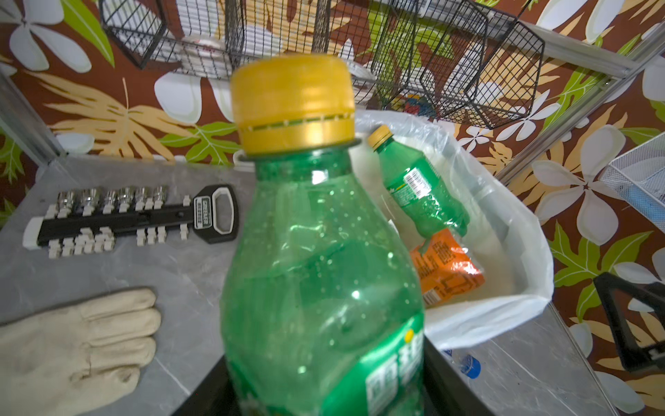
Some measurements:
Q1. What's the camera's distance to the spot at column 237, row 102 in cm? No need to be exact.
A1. 6

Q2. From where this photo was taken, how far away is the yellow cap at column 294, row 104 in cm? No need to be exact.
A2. 6

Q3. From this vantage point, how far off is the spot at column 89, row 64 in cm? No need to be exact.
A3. 39

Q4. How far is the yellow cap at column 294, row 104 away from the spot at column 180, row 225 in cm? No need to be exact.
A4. 49

